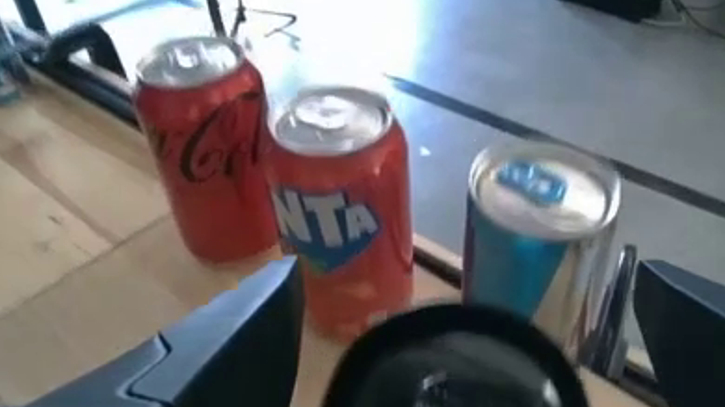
Is the red can at <199, 84> left or right of the gripper, and by how much? Answer: 12.0 centimeters to the left, approximately.
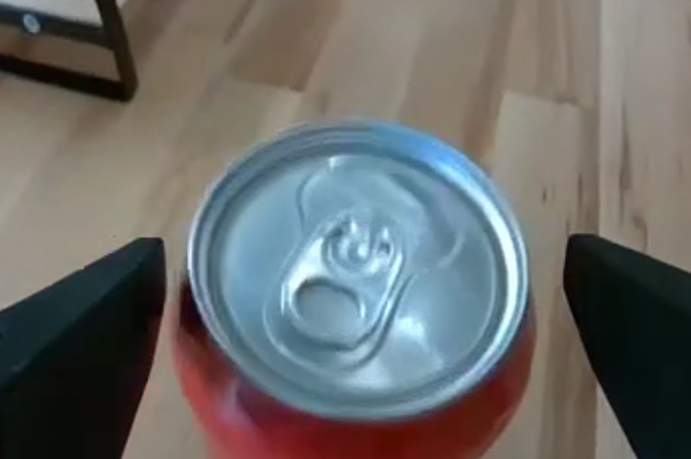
Is the can at <354, 326> left or right of the gripper, and by how much? Answer: 0.4 centimeters to the left, approximately.
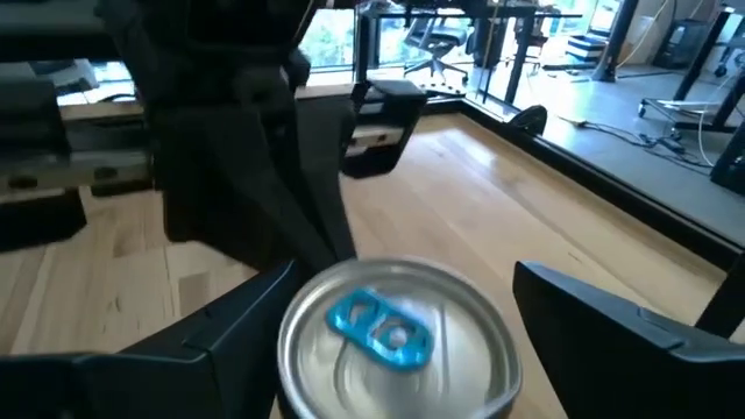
Is the can at <342, 384> left or right of the gripper, and by how much? Answer: 1.8 centimeters to the left, approximately.
